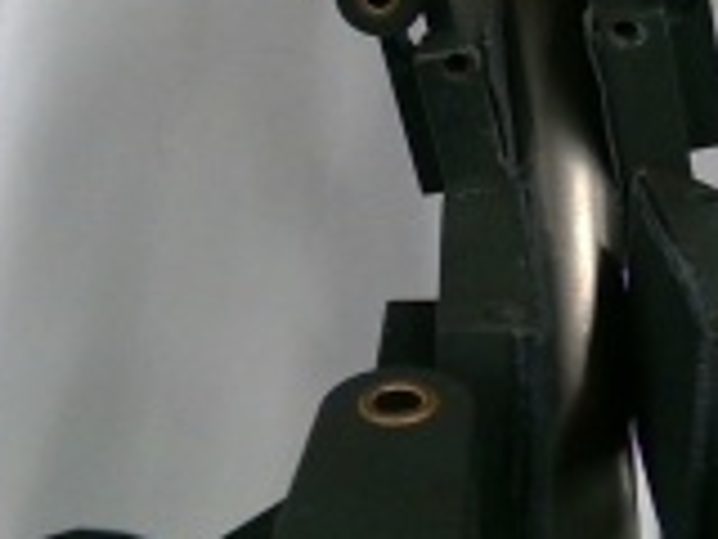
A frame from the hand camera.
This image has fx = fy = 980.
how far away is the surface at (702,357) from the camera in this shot 7.1 centimeters
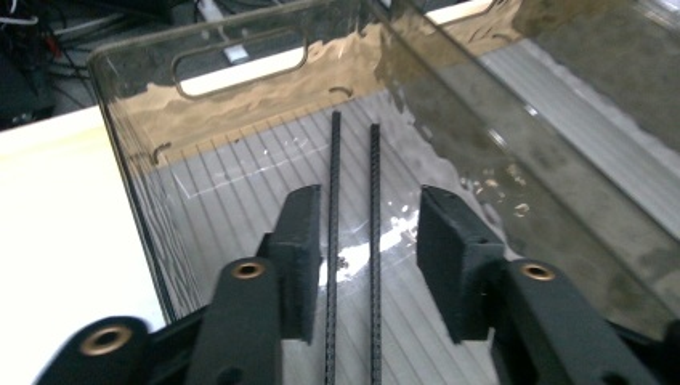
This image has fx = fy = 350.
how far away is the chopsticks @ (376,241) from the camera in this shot 20.7 centimeters
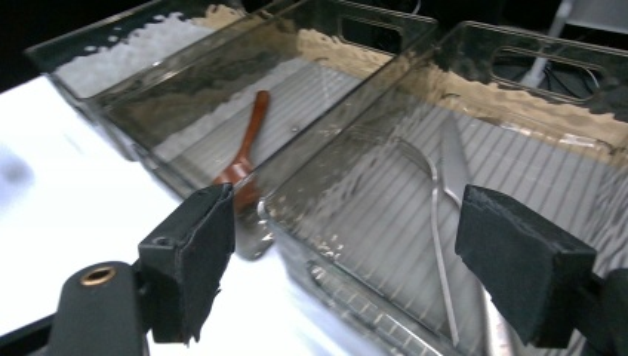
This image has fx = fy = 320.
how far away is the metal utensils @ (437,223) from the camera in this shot 23.9 centimeters
